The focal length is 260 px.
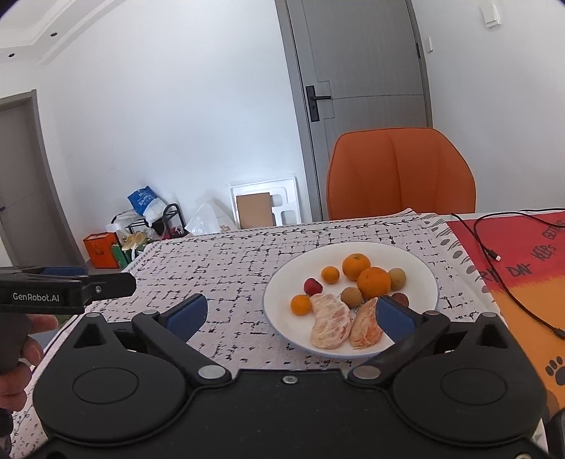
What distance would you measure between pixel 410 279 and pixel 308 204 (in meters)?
1.525

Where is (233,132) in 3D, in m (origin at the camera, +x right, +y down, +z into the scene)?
(-0.384, -0.676, 1.661)

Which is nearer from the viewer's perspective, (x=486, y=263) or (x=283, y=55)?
(x=486, y=263)

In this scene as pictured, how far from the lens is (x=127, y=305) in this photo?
15.06 inches

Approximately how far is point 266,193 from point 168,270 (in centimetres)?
133.5

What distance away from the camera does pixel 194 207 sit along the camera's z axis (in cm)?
193.5

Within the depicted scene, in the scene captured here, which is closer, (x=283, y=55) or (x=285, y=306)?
(x=285, y=306)

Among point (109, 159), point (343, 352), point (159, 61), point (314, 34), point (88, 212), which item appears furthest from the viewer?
point (88, 212)

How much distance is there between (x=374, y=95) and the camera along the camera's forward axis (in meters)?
1.431

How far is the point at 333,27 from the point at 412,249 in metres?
1.576

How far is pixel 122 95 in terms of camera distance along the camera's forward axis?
157.9 centimetres

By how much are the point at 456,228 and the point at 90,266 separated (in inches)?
118.85

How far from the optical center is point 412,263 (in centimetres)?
31.4

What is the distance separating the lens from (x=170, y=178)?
1857mm

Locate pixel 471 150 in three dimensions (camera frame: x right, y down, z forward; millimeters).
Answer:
(897, -411, 1031)

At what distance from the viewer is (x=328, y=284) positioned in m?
0.355

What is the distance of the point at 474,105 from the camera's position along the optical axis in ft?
2.928
